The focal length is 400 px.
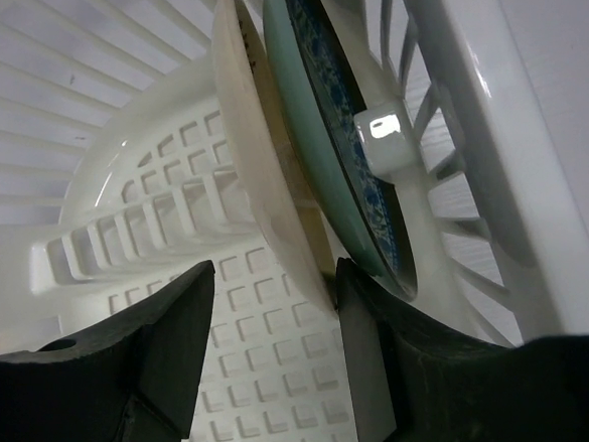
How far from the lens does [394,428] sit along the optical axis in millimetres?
71

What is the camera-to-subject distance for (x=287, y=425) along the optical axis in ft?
0.887

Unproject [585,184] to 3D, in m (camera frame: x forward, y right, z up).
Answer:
(0.223, 0.163, 0.020)

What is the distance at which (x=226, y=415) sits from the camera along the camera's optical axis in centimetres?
28.4

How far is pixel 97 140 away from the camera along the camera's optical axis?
0.317 meters

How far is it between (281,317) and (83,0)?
310 millimetres

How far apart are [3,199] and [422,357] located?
40.5cm

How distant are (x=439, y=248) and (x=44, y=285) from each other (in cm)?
27.4

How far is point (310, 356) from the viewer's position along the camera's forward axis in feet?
0.871

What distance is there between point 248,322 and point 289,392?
0.178 ft

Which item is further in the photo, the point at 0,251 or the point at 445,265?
the point at 0,251

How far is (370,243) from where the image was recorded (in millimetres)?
136

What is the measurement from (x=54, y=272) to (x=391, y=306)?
0.908 ft

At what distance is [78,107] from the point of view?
0.330 metres

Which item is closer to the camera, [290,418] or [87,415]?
[87,415]

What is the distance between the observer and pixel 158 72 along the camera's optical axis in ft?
0.979

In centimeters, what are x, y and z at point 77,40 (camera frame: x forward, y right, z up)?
(33.1, -18.5, 15.3)

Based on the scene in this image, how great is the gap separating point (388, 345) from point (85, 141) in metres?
0.329

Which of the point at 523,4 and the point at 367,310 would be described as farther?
the point at 523,4

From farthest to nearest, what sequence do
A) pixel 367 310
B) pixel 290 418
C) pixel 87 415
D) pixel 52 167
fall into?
1. pixel 52 167
2. pixel 290 418
3. pixel 367 310
4. pixel 87 415

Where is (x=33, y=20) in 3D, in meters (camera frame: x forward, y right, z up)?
(0.344, -0.231, 0.178)

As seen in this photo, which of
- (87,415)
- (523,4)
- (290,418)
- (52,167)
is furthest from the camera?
(52,167)

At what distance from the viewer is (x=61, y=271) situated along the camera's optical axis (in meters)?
0.292
